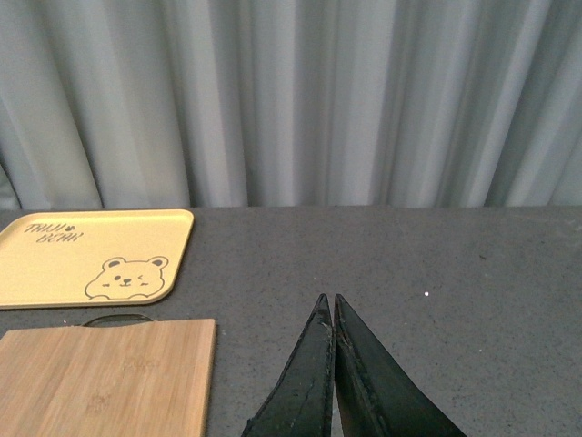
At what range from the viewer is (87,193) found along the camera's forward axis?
0.654m

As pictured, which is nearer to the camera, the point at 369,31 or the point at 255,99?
the point at 369,31

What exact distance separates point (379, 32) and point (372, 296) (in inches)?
15.43

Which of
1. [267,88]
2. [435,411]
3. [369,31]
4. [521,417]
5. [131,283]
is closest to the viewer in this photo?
[435,411]

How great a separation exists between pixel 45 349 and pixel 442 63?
67.4 cm

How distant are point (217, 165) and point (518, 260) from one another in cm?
51.6

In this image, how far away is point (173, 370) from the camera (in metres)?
0.370

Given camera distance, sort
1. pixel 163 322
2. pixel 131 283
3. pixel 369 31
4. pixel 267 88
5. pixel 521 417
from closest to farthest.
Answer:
1. pixel 521 417
2. pixel 163 322
3. pixel 131 283
4. pixel 369 31
5. pixel 267 88

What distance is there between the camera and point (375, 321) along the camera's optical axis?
17.53 inches

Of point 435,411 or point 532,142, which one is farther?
point 532,142

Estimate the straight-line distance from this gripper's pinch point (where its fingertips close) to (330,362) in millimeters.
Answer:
27

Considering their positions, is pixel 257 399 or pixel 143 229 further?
pixel 143 229

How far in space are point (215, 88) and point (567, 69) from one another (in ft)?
1.836

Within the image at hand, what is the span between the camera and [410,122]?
654 mm

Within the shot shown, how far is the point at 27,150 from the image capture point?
58.5 centimetres

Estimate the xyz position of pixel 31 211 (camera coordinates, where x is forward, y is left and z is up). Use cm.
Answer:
(66.8, 48.4, 2.1)

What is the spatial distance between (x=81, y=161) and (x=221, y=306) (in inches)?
15.05

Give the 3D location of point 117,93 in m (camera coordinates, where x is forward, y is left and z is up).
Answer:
(0.553, 0.267, 0.199)

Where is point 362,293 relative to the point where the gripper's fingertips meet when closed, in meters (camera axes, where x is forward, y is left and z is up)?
(0.387, -0.088, -0.073)

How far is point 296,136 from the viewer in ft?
2.066

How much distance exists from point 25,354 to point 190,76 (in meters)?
0.438

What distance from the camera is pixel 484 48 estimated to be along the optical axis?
1.917ft

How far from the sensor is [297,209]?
26.97 inches

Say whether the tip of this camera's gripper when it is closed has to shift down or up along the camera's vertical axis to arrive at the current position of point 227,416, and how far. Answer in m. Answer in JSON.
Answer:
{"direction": "down", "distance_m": 0.163}

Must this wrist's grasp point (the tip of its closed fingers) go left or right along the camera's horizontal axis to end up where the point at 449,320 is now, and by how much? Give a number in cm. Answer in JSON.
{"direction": "right", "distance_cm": 18.9}

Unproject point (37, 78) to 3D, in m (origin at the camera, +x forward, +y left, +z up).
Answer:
(0.535, 0.378, 0.215)

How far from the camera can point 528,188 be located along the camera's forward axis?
0.681 metres
